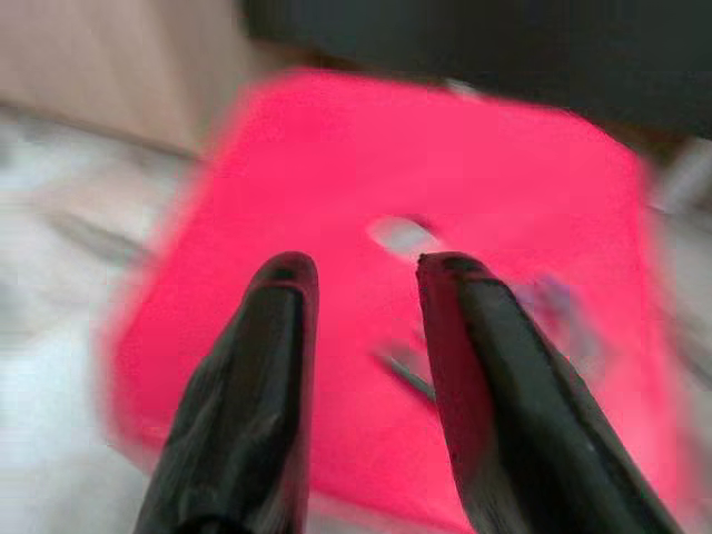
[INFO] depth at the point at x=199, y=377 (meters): 0.063
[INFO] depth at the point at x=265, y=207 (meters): 0.237
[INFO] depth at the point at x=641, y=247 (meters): 0.223
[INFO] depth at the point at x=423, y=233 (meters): 0.225
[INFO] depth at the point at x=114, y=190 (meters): 0.837
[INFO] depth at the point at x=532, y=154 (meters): 0.260
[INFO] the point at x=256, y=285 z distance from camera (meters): 0.075
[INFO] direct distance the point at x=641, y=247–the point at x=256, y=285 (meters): 0.218
